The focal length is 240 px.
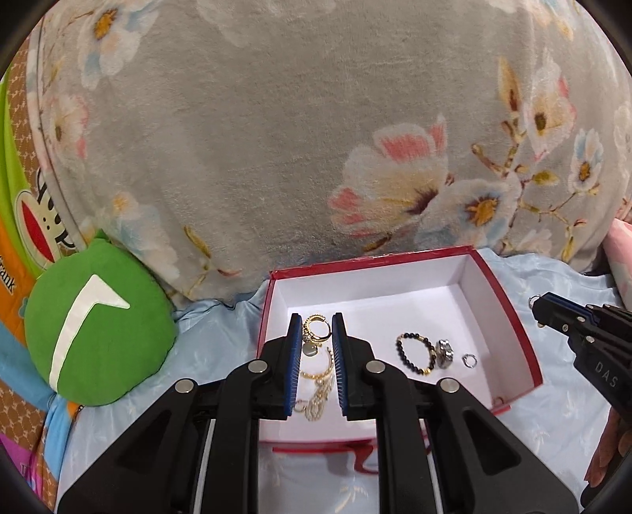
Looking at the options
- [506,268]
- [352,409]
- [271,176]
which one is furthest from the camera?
[506,268]

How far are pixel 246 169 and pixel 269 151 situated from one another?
39 millimetres

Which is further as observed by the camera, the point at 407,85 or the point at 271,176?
the point at 271,176

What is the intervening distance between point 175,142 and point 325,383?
0.38 meters

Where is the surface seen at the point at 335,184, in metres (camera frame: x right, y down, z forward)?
(0.026, -0.096, 0.315)

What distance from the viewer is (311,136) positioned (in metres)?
0.27

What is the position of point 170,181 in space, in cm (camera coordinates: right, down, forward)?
(-20.4, -10.5, 28.7)

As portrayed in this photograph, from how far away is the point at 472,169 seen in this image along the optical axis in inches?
11.39

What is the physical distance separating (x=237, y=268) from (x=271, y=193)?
15.5 centimetres

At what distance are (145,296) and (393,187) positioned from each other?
18.05 inches

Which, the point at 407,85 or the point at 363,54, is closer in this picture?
the point at 363,54

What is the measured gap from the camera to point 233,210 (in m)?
0.33

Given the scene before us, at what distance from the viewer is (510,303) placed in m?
0.24

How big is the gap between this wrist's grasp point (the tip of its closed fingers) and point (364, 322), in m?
0.26

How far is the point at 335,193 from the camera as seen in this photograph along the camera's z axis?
12.78 inches

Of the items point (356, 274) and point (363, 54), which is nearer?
point (363, 54)

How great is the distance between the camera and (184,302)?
45.4cm

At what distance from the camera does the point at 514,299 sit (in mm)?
320

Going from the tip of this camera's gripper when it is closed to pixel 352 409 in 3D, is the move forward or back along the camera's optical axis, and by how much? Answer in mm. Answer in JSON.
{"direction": "back", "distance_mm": 67}

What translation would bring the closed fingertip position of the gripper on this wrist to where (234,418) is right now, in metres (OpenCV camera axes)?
(-0.023, 0.010, -0.077)

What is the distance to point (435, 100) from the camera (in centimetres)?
22.4

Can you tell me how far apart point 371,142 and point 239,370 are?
11.11 inches

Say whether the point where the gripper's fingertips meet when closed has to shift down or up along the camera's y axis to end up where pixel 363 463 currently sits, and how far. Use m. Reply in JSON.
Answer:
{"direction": "down", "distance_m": 0.174}

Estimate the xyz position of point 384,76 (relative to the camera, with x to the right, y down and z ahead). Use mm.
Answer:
(77, -202, 211)

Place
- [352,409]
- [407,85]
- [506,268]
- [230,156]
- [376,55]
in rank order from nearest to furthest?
[352,409] → [376,55] → [407,85] → [230,156] → [506,268]

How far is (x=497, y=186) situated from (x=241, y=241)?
424 millimetres

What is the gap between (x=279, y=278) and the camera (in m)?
0.37
